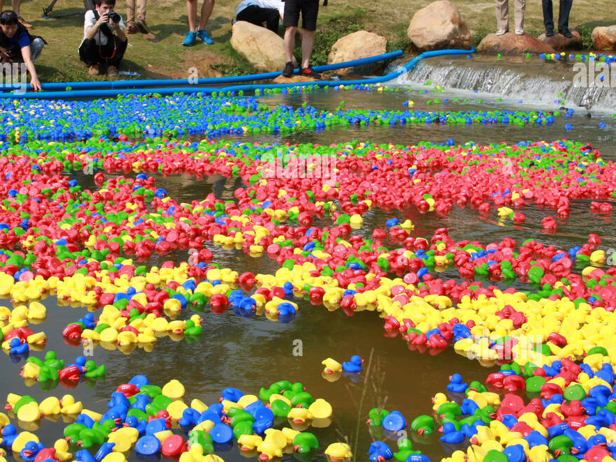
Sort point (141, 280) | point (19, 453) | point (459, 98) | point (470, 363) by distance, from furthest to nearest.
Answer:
point (459, 98)
point (141, 280)
point (470, 363)
point (19, 453)

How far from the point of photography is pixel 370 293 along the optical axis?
504 centimetres

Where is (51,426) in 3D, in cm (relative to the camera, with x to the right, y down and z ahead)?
(-122, 92, 366)

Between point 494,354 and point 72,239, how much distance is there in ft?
10.8

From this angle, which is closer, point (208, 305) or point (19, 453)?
point (19, 453)

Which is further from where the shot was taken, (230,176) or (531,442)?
(230,176)

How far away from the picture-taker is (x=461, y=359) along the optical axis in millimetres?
4388

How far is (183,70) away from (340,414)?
10224 millimetres

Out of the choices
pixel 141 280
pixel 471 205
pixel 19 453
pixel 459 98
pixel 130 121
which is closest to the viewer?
pixel 19 453

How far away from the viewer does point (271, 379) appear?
4.15 m

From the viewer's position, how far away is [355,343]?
4.55 m

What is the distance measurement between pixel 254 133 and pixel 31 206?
4015 mm

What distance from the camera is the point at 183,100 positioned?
11547mm

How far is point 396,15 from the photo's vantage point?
53.1ft

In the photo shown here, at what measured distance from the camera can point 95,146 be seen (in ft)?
28.8

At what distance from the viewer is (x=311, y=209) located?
6807mm

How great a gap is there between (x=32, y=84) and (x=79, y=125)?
178 cm

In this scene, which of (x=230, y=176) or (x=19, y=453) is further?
(x=230, y=176)

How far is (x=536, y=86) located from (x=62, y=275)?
31.6 feet

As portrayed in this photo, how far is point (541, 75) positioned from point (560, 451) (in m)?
10.6

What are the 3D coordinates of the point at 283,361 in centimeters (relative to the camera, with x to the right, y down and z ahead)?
(-14, 73, 434)

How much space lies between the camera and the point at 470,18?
16.3 m

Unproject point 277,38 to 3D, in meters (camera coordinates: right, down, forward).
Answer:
(-0.56, -3.51, 13.89)
